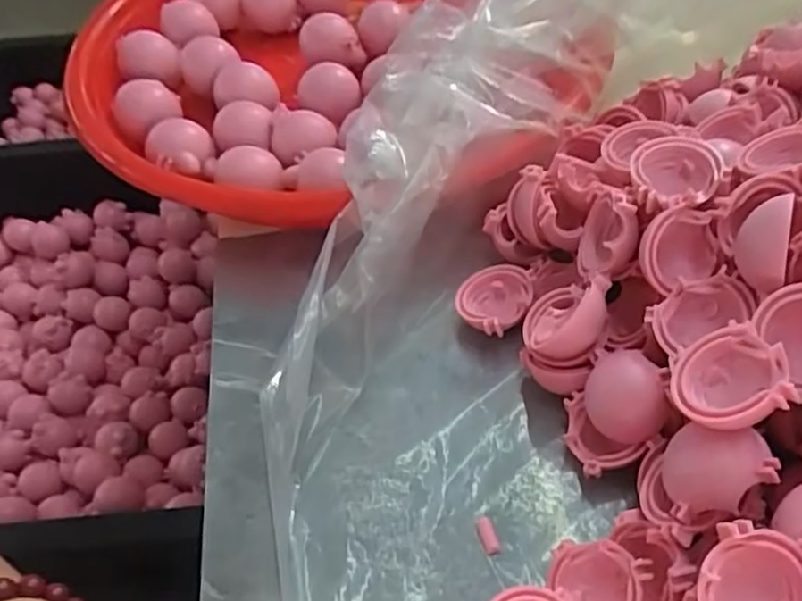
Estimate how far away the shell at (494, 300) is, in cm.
27.3
